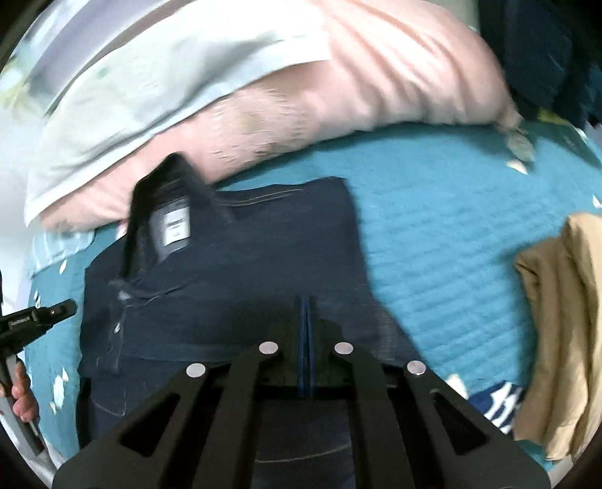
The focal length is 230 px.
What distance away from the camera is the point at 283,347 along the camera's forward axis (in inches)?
3.21

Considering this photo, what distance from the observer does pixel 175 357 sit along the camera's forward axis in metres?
0.18

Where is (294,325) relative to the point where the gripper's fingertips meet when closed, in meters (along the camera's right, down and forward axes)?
(-0.003, -0.003, -0.035)

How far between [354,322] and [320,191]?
0.503 ft

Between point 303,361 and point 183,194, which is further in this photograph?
point 183,194

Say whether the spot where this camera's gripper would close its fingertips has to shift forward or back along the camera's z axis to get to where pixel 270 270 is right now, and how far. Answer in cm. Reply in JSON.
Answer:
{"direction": "forward", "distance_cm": 8.6}

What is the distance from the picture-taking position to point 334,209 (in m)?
0.24

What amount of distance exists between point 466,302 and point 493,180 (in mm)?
188

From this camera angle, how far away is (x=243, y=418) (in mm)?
46

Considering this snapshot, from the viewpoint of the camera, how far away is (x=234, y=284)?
0.21 metres

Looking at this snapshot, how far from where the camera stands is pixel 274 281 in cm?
20.8

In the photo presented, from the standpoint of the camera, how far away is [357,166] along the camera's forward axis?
28.2cm

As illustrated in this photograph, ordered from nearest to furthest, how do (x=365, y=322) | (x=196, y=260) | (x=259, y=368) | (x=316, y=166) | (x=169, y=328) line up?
(x=259, y=368) → (x=365, y=322) → (x=169, y=328) → (x=196, y=260) → (x=316, y=166)

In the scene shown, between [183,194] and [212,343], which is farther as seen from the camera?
[183,194]

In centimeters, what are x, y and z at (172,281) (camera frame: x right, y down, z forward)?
(-14.3, 3.9, 23.3)

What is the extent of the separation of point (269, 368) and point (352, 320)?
0.366ft

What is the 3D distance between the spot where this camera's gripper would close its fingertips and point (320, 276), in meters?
0.07

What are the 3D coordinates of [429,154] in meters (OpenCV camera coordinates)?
(0.181, -0.129, 0.270)

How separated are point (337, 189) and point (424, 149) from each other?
151mm

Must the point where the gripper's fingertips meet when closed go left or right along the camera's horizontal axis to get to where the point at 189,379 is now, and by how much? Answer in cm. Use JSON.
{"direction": "left", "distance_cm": 3.6}

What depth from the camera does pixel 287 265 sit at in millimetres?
215

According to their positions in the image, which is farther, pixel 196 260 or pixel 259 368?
pixel 196 260

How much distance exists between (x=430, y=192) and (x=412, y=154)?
0.233 ft

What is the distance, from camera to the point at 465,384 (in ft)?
0.46

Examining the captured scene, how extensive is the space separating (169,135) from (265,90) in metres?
0.15

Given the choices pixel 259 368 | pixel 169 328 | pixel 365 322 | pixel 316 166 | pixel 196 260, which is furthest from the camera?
pixel 316 166

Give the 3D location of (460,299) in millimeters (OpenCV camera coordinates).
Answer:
(153, 51, 179)
